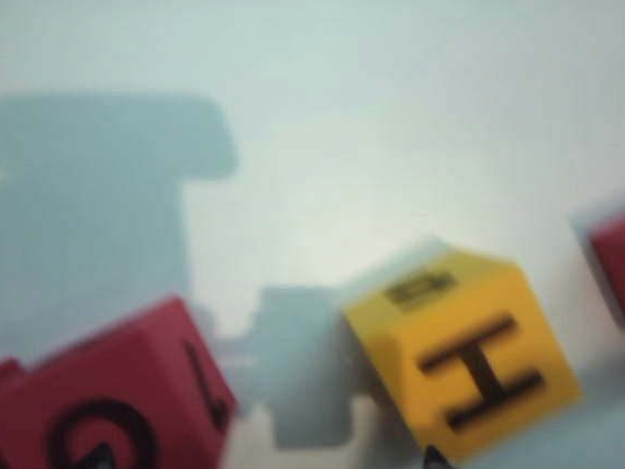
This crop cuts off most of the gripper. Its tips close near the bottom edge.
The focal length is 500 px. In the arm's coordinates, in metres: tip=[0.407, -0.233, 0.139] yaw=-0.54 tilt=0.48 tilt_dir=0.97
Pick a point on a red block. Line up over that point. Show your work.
Red block: at (143, 389)
Spot straight below the gripper: (282, 353)
Gap right in the picture ≈ -0.037 m
Gap up in the picture ≈ 0.000 m
Picture right, in the arm's axes = (cos(yaw), sin(yaw)) = (cos(-0.54), sin(-0.54)) = (0.858, -0.514)
Picture up, in the arm's axes = (-sin(yaw), cos(yaw)) = (0.514, 0.858)
Move = gap right × picture right + gap up × picture up = -0.037 × (0.858, -0.514) + 0.000 × (0.514, 0.858) = (-0.032, 0.019) m
Target = tip + move = (0.407, -0.233) + (-0.032, 0.019) = (0.375, -0.214) m
Length of the move = √((-0.032)² + 0.019²) = 0.037 m
Lined up to begin with (within 0.02 m)? 0.037 ≥ 0.02, so no
